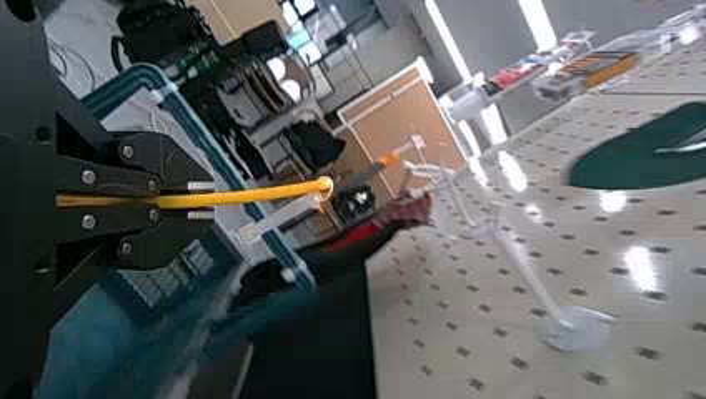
- Report the depth value at the spot at pixel column 325, row 78.
- 5.53 m
- Which sits further from the lens, the spot at pixel column 265, row 82 or the spot at pixel column 280, row 248?
- The spot at pixel column 265, row 82
- For the spot at pixel column 583, row 39 and the spot at pixel column 408, row 115, which is farther from the camera?
- The spot at pixel column 408, row 115
- Can you tell me whether the spot at pixel column 377, row 148 or the spot at pixel column 605, row 112 is closer to the camera?
- The spot at pixel column 605, row 112
